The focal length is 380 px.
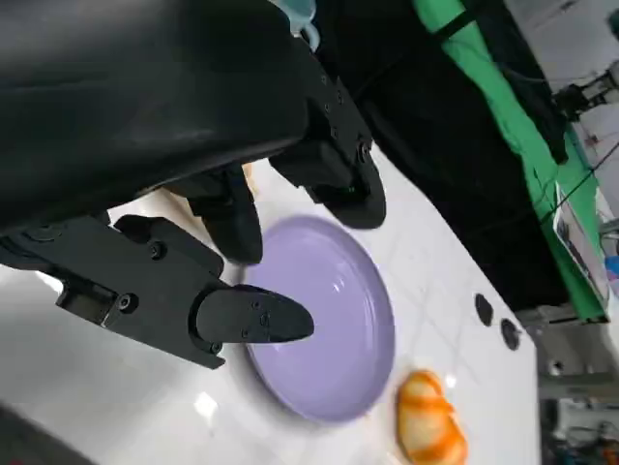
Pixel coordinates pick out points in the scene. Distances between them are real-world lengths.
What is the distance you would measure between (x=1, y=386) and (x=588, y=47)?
6.938 ft

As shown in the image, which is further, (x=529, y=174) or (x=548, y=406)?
(x=548, y=406)

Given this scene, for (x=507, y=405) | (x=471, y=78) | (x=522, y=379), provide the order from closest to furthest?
(x=507, y=405) < (x=522, y=379) < (x=471, y=78)

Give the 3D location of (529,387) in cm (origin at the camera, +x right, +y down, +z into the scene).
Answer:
(38.0, 27.2, 66.7)

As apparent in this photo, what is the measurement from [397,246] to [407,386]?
7.52 inches

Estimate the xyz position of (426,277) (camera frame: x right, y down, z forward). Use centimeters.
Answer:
(16.3, 6.4, 55.9)

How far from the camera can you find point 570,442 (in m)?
1.900

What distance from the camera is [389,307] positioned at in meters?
0.428

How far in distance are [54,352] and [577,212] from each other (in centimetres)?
119.9

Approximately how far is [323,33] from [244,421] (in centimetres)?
83.9

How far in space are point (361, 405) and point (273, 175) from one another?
0.252 meters

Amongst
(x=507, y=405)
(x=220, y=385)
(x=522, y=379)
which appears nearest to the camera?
(x=220, y=385)

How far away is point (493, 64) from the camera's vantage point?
35.53 inches

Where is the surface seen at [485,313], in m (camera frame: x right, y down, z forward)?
(0.290, 0.135, 0.645)

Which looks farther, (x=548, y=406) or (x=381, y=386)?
(x=548, y=406)

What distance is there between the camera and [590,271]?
0.880 m

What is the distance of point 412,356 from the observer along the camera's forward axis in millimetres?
472

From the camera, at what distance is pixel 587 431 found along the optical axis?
1896mm

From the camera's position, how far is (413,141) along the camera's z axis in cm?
88.4

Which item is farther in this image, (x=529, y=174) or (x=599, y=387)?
(x=599, y=387)

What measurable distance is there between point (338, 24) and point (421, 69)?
0.702 ft

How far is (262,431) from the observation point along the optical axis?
0.303m

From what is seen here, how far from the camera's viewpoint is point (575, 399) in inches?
76.36
